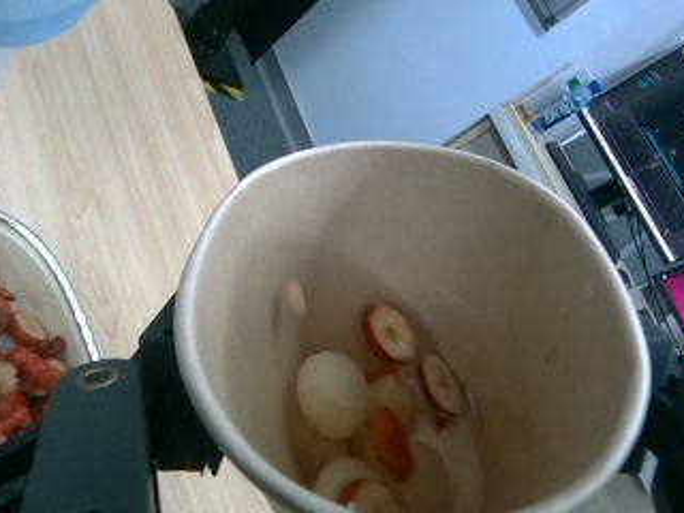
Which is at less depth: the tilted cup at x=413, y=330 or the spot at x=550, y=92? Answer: the tilted cup at x=413, y=330
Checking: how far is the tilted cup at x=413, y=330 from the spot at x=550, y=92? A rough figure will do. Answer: about 141 cm
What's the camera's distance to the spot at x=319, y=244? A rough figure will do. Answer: about 11 cm
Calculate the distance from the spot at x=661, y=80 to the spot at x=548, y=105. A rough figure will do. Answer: about 41 cm
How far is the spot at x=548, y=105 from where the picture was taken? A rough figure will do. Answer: about 137 cm
